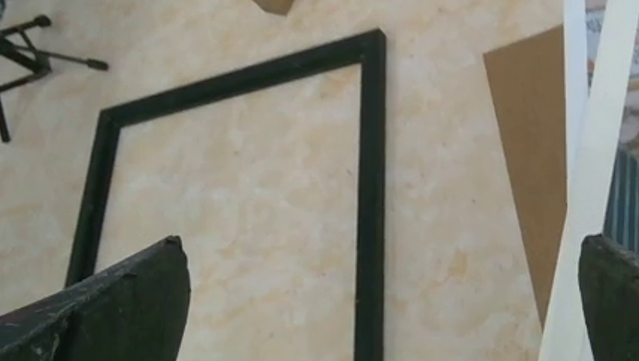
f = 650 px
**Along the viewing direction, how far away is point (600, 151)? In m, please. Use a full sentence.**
As far as I can tell, point (600, 151) is 0.420 metres from the camera.

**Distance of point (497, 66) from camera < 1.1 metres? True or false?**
True.

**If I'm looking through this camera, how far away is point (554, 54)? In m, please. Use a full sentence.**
In camera coordinates, point (554, 54) has a depth of 0.463 metres.

